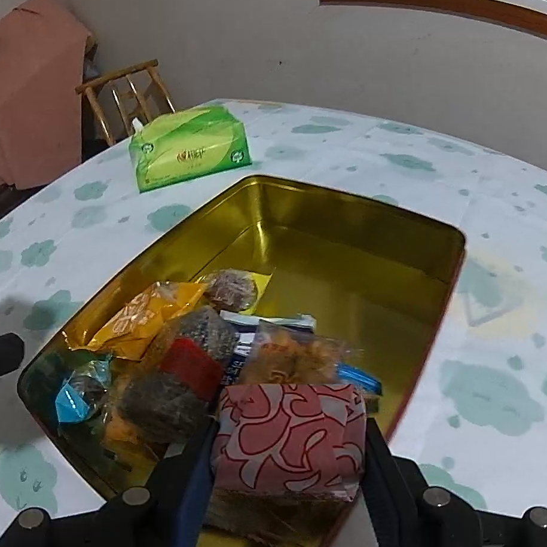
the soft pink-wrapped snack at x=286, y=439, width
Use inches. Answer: 1.7
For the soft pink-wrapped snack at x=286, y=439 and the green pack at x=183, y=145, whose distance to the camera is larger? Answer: green pack
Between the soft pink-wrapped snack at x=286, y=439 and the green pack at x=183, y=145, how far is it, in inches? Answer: 14.3
